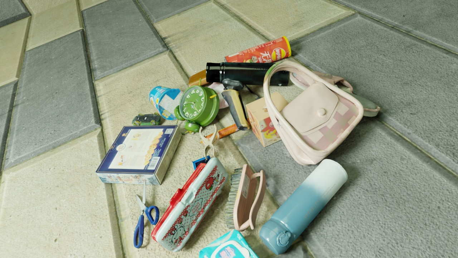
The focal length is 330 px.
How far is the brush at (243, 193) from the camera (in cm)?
69.3
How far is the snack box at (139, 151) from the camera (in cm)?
89.7
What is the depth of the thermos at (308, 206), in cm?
64.8
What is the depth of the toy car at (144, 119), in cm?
100.4
